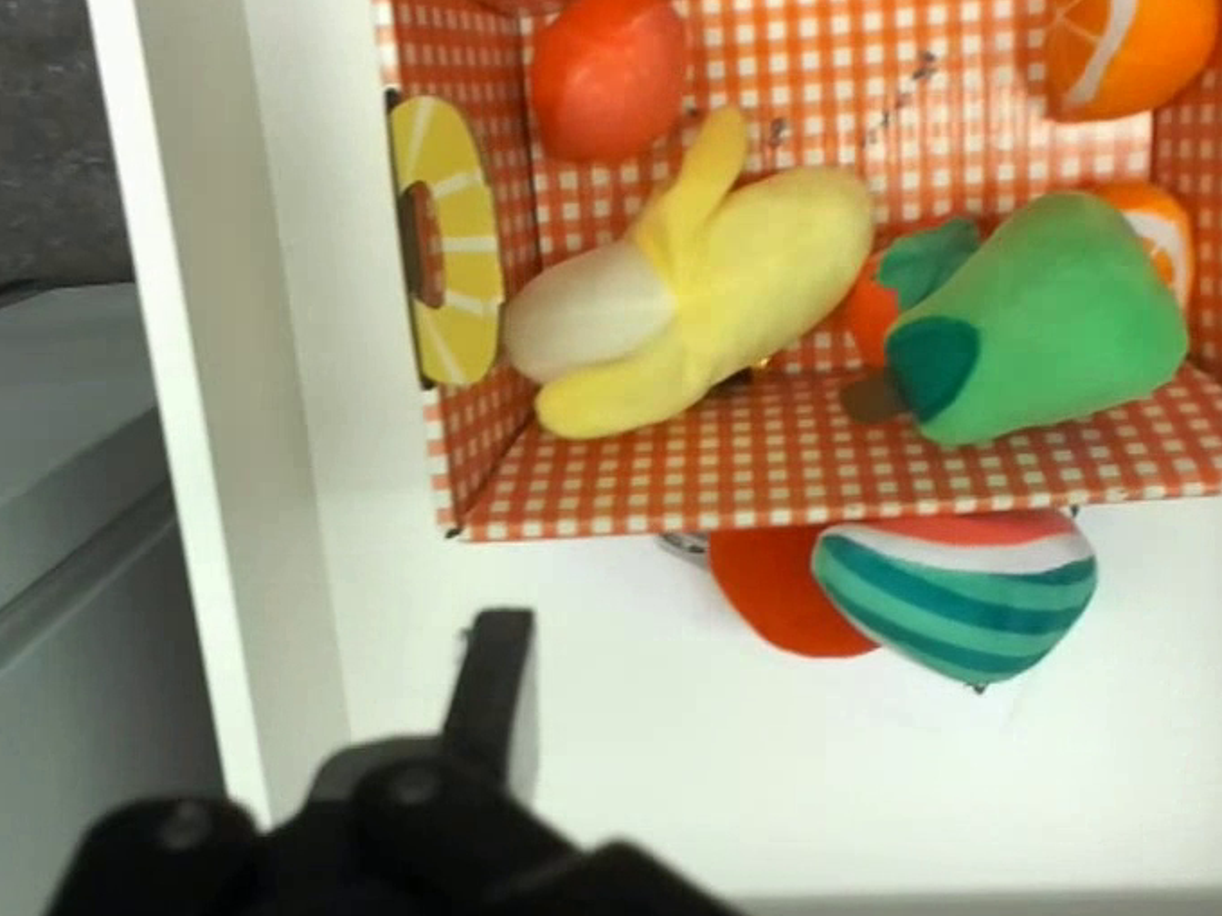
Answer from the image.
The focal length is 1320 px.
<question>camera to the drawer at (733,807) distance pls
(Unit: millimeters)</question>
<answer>Around 543 millimeters.</answer>
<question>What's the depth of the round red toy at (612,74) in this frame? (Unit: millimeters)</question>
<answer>The camera is 408 millimeters from the round red toy at (612,74).</answer>
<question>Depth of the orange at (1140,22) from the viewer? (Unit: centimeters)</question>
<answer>Depth: 39.0 centimeters.</answer>
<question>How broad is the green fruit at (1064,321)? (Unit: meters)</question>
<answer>It's about 0.077 meters across.</answer>
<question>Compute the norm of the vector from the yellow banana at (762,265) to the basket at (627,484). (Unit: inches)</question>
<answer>My estimate is 3.2 inches.</answer>
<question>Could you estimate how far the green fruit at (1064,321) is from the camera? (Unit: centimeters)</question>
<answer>Approximately 36.4 centimeters.</answer>
